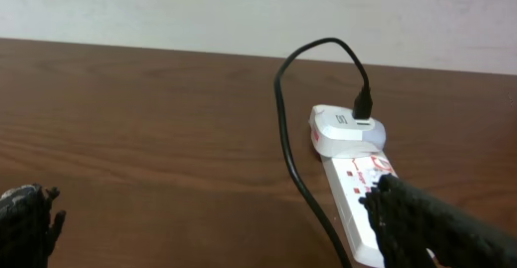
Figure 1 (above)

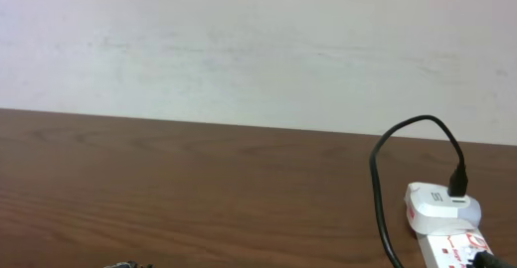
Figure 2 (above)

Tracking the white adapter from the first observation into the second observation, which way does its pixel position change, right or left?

Right.

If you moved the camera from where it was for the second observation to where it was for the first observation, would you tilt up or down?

Down.

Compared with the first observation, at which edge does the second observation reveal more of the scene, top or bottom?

Top.

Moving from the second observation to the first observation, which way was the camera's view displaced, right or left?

Right.

